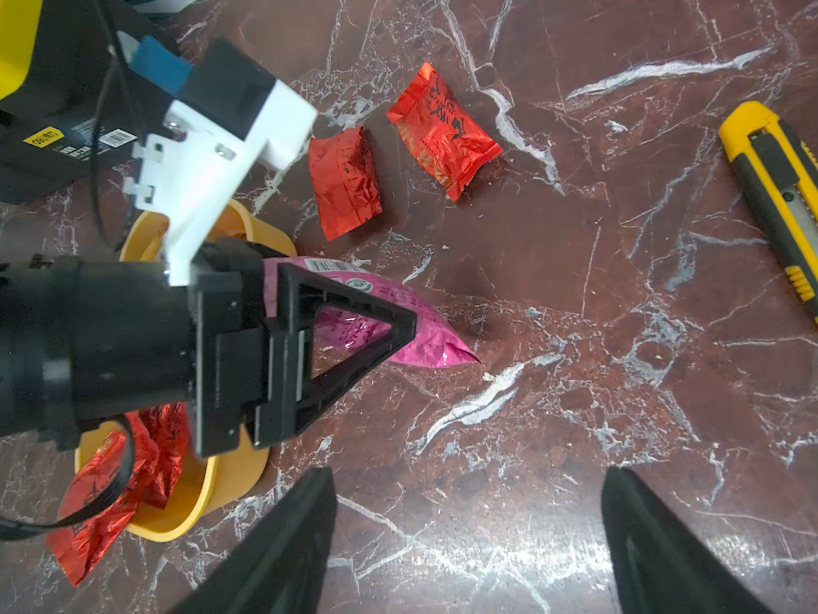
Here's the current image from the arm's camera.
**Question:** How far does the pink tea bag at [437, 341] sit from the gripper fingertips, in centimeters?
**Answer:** I'd put it at 14.2 cm.

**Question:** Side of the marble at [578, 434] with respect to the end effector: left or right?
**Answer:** Pretty sure it's right.

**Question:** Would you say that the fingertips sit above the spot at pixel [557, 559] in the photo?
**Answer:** Yes.

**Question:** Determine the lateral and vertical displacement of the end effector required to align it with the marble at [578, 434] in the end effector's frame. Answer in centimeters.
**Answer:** The alignment correction needed for the marble at [578, 434] in the gripper's own frame is 7.3 cm to the right and 11.6 cm down.

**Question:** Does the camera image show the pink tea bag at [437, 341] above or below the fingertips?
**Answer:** In the camera image, the pink tea bag at [437, 341] is above the fingertips.

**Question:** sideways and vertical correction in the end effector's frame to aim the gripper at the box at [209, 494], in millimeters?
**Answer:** The in-plane displacement from the gripper axis to the box at [209, 494] amounts to 182 mm to the left and 163 mm down.

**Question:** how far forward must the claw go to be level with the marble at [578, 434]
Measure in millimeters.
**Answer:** Something like 118 mm.

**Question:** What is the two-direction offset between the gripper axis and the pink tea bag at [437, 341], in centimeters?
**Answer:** Shift 1.9 cm to the left and 5.5 cm down.

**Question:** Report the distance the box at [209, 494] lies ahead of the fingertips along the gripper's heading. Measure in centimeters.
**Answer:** About 10.9 cm along the axis.

